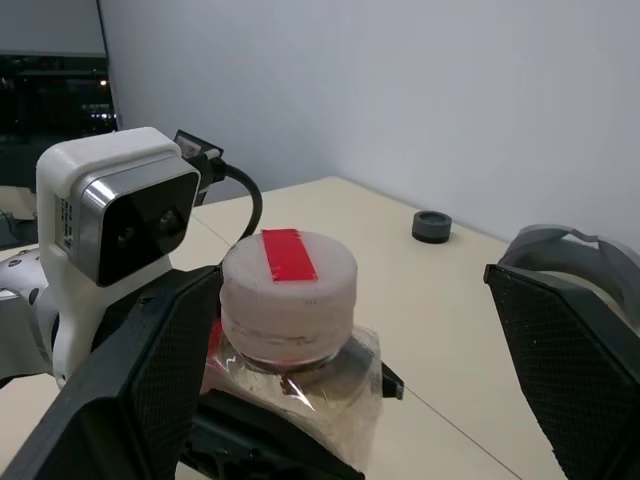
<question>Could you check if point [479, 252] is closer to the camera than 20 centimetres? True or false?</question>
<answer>False</answer>
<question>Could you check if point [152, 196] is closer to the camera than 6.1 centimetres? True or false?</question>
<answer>False</answer>
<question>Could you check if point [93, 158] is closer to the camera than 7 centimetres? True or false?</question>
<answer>False</answer>
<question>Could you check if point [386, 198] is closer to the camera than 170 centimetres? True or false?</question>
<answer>True</answer>
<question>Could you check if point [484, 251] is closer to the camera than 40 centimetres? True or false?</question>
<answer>False</answer>
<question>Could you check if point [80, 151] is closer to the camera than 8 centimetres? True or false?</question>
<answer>False</answer>
